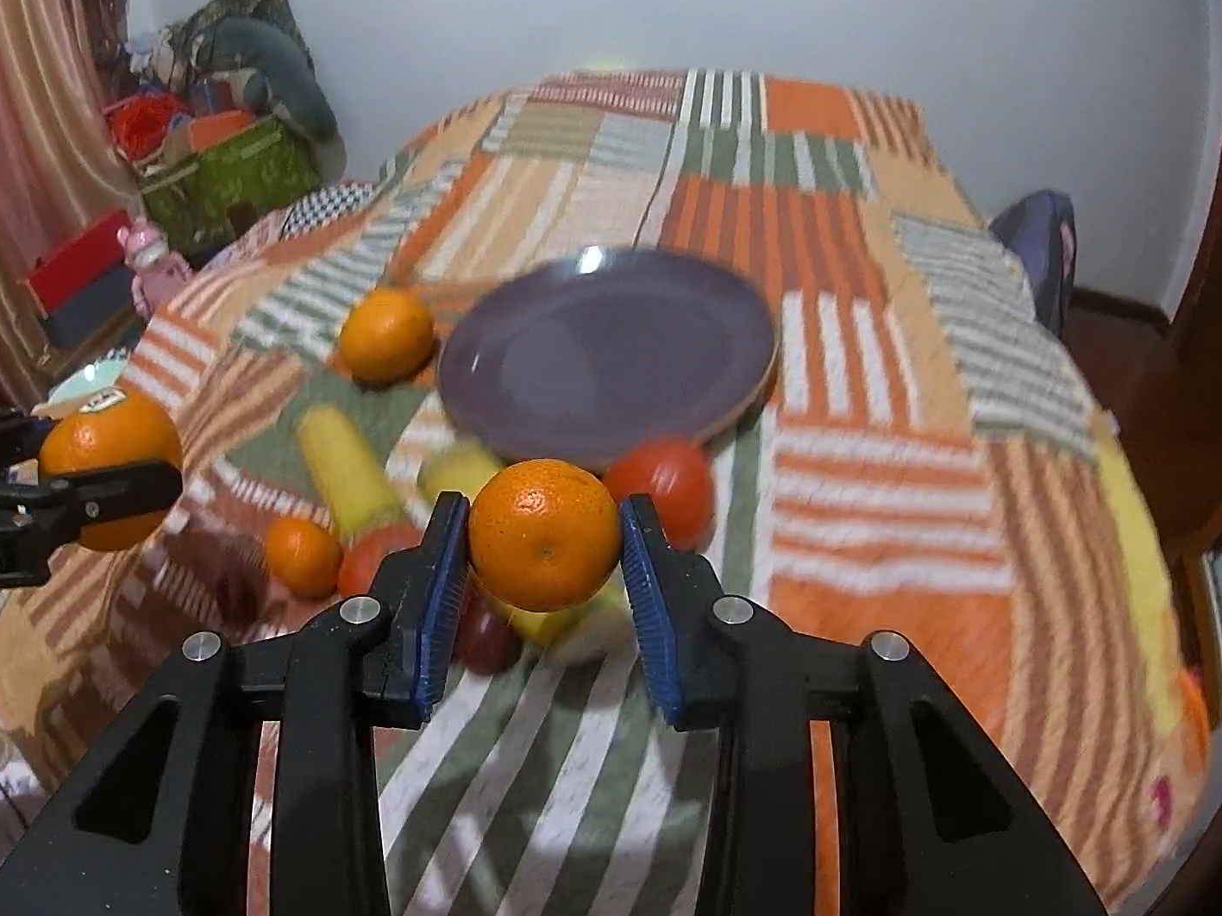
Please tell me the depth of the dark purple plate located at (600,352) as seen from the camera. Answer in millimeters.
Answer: Approx. 306 mm
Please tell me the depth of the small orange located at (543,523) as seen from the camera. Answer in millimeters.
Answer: Approx. 101 mm
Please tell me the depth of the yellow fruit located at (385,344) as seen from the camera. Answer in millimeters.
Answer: Approx. 319 mm
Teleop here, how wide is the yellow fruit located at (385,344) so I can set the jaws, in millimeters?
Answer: Approx. 65 mm
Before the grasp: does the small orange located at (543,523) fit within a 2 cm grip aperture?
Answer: No
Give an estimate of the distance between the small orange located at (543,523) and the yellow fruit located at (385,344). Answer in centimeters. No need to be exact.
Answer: Approx. 24 cm
